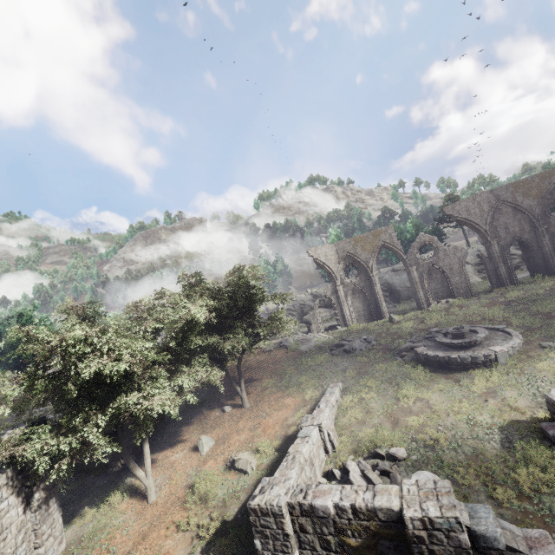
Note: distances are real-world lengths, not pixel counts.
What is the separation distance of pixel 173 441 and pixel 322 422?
1054cm

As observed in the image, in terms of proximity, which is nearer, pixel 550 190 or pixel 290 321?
pixel 290 321

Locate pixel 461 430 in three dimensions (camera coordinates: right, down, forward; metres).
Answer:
(7.98, 6.63, 12.02)

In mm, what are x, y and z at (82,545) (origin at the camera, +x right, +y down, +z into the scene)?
(-8402, 11546, 11977)

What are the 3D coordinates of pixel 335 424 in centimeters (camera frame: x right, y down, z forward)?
(312, 796, 1503)

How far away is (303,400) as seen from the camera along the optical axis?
1838cm

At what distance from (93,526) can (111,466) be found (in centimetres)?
410

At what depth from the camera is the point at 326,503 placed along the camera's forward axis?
26.5 ft

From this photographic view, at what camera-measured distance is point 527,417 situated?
11.6m

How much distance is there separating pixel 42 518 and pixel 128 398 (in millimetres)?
5919

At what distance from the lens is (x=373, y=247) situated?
31.0m

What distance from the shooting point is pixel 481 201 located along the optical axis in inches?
1112

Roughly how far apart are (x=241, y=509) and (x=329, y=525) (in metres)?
5.16

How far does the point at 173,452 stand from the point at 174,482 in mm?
2693

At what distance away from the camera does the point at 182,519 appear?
38.8 feet

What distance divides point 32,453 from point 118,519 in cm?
530

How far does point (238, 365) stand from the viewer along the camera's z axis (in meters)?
19.6

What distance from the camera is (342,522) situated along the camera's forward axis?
7914mm

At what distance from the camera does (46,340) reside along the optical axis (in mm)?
12289

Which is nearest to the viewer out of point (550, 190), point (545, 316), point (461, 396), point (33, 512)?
point (33, 512)

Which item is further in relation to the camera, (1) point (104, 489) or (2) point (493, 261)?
(2) point (493, 261)

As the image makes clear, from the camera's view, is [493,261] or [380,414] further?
[493,261]

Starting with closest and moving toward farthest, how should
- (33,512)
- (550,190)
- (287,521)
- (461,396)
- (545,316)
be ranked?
(287,521)
(33,512)
(461,396)
(545,316)
(550,190)
